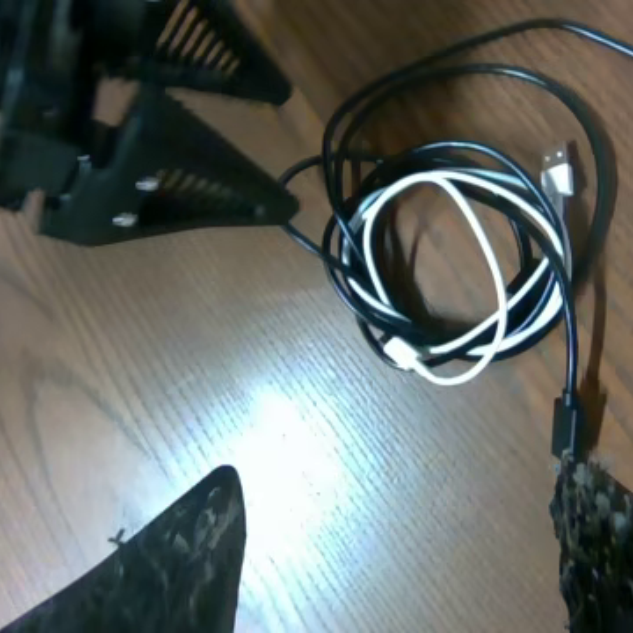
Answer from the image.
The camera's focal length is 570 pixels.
Question: Is the white coil @ [447, 380] found on the right side of the jaws from the camera's view?
Answer: yes

Question: what's the forward distance to the white coil @ [447, 380] from the fingertips along the gripper's pointing direction
[cm]
Answer: approx. 16.7 centimeters

